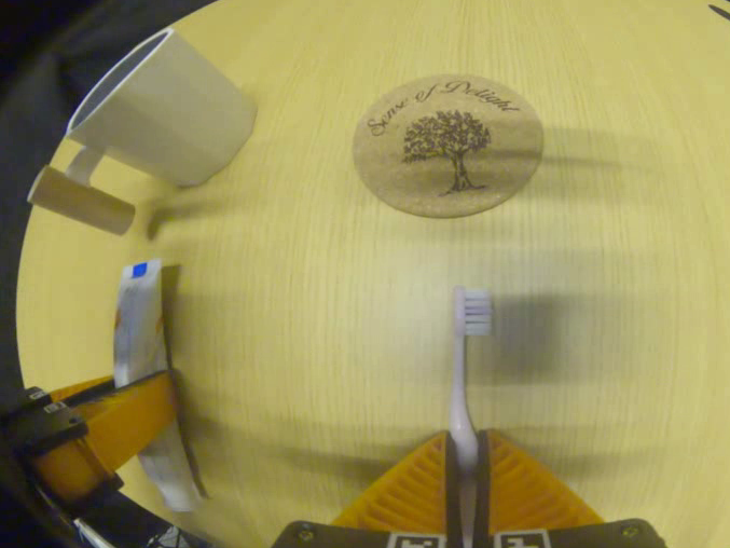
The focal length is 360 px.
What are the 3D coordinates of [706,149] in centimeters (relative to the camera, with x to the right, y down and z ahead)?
(18.8, -9.9, 12.5)

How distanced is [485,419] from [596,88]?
0.734 feet

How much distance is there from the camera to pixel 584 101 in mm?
156

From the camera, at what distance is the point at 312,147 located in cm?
19.9

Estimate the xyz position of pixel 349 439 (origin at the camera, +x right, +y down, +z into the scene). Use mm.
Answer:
(-11, 91, 160)

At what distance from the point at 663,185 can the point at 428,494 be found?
19.7cm

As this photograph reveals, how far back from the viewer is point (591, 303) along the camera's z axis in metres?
0.136

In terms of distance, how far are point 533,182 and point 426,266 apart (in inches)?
2.81

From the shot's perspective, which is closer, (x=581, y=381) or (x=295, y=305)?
(x=581, y=381)

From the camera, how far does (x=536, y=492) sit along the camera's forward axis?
8.0 cm

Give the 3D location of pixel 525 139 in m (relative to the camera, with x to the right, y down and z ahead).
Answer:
(0.078, -0.084, 0.162)

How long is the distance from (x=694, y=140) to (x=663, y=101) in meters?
0.036

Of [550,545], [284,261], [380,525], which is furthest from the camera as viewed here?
[284,261]

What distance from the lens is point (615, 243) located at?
0.137m

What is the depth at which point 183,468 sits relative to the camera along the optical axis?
0.604 feet

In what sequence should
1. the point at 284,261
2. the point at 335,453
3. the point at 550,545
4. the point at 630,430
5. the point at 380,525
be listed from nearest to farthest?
1. the point at 550,545
2. the point at 380,525
3. the point at 630,430
4. the point at 335,453
5. the point at 284,261

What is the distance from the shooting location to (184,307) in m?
0.206

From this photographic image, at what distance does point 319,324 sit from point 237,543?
0.670 ft

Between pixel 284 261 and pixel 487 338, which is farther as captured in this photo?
pixel 284 261

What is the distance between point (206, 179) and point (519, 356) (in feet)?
0.736

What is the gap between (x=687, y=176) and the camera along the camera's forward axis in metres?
0.128

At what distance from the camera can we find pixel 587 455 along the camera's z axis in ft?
0.398

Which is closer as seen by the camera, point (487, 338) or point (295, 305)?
point (487, 338)
